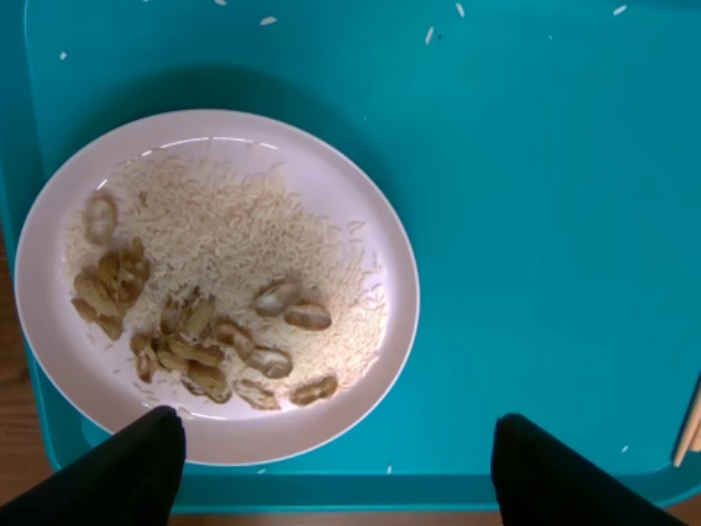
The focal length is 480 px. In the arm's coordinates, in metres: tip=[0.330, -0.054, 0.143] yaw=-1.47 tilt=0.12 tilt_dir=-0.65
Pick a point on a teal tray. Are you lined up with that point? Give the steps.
Teal tray: pixel (570, 173)
Going straight down, the gripper lands at: (313, 230)
Error right in the picture ≈ 0.127 m
Error up in the picture ≈ 0.025 m
Picture right, in the arm's axes = (cos(yaw), sin(yaw)) = (cos(-1.47), sin(-1.47)) = (0.101, -0.995)
Picture up, in the arm's axes = (-sin(yaw), cos(yaw)) = (0.995, 0.101)
Move = error right × picture right + error up × picture up = 0.127 × (0.101, -0.995) + 0.025 × (0.995, 0.101) = (0.038, -0.124) m
Goal = tip + move = (0.330, -0.054) + (0.038, -0.124) = (0.368, -0.178) m
Distance to move = √(0.038² + (-0.124)²) = 0.130 m
Lined up (within 0.02 m)? 0.130 ≥ 0.02, so no
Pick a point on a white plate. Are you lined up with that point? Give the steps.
White plate: pixel (237, 436)
Going straight down, the gripper lands at: (313, 230)
Error right in the picture ≈ -0.044 m
Error up in the picture ≈ -0.121 m
Picture right, in the arm's axes = (cos(yaw), sin(yaw)) = (cos(-1.47), sin(-1.47)) = (0.101, -0.995)
Picture up, in the arm's axes = (-sin(yaw), cos(yaw)) = (0.995, 0.101)
Move = error right × picture right + error up × picture up = -0.044 × (0.101, -0.995) + (-0.121) × (0.995, 0.101) = (-0.125, 0.032) m
Goal = tip + move = (0.330, -0.054) + (-0.125, 0.032) = (0.205, -0.022) m
Distance to move = √((-0.125)² + 0.032²) = 0.129 m
Lined up (within 0.02 m)? 0.129 ≥ 0.02, so no
